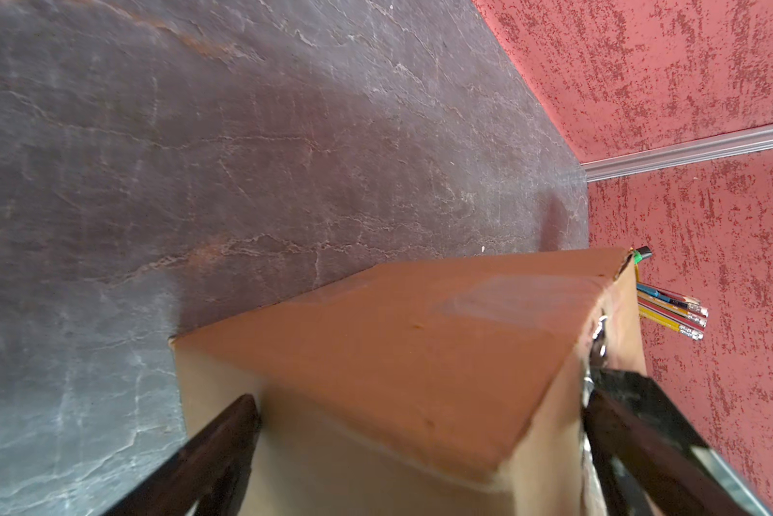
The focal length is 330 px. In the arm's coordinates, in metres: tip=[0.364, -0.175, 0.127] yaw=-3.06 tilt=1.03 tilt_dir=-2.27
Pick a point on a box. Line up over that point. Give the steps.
Box: pixel (397, 396)
Where the gripper would land: (418, 412)
Offset right in the image ≈ -0.024 m
Offset up in the image ≈ 0.012 m
Image right, in the arm's axes = (cos(yaw), sin(yaw)) = (cos(-3.06), sin(-3.06)) = (-0.997, -0.082)
Image up, in the arm's axes = (-sin(yaw), cos(yaw)) = (0.082, -0.997)
Move = offset right × image right + offset up × image up = -0.024 × (-0.997, -0.082) + 0.012 × (0.082, -0.997) = (0.025, -0.010) m
New position = tip + move = (0.364, -0.175) + (0.025, -0.010) = (0.389, -0.185) m
Distance to move = √(0.025² + (-0.010)²) = 0.027 m
Lined up before the move (within 0.02 m)? 0.027 ≥ 0.02, so no
